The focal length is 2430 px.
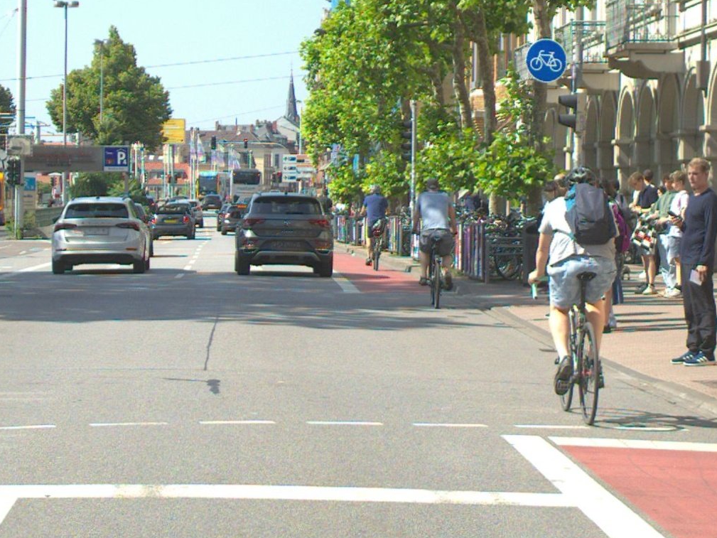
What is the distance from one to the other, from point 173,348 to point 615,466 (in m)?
9.00

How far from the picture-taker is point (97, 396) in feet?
55.7

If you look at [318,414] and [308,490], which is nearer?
[308,490]

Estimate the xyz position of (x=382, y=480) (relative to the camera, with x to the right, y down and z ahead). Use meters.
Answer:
(0.12, 1.09, 12.67)

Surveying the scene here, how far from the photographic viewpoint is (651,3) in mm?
47908

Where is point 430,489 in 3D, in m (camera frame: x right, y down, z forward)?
(0.36, 1.10, 12.29)

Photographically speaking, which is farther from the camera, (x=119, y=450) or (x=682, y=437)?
(x=682, y=437)

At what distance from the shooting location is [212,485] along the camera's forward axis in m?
12.2

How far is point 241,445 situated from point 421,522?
10.2 ft

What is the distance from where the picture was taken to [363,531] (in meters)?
10.7

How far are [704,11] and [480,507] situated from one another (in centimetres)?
3769

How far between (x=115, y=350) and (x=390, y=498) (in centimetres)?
1015

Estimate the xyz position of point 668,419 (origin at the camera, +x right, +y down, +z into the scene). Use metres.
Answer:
(2.13, 1.03, 16.81)

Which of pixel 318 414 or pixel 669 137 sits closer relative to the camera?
pixel 318 414

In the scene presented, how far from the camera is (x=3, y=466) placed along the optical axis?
1294cm

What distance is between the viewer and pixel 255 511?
1136 cm

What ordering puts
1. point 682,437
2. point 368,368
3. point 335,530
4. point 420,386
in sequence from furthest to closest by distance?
point 368,368, point 420,386, point 682,437, point 335,530

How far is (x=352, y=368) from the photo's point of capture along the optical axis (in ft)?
66.9

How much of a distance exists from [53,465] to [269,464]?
3.79 feet

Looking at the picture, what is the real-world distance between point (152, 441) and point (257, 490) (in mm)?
2167

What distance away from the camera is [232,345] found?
2295cm

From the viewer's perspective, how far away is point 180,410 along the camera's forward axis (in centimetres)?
1604

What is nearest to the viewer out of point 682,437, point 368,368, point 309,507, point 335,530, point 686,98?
point 335,530
